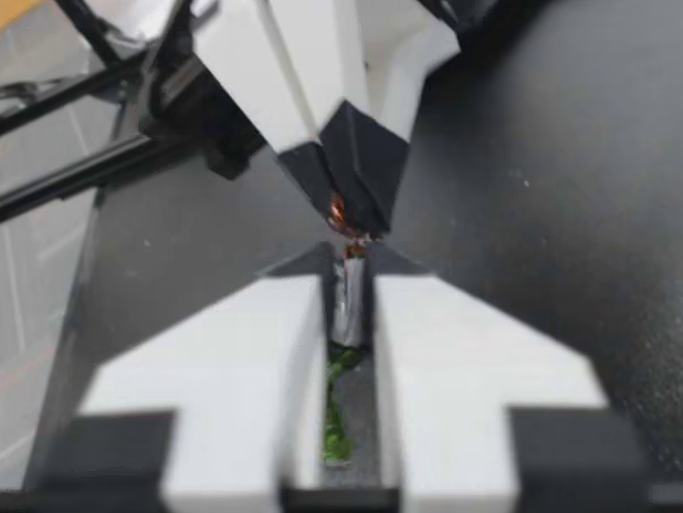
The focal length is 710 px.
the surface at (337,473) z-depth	0.355 m.
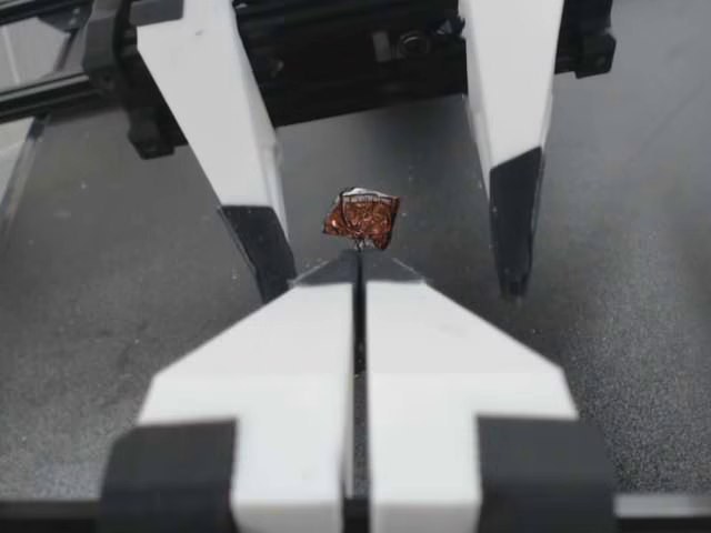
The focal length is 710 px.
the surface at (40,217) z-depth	0.518 m.
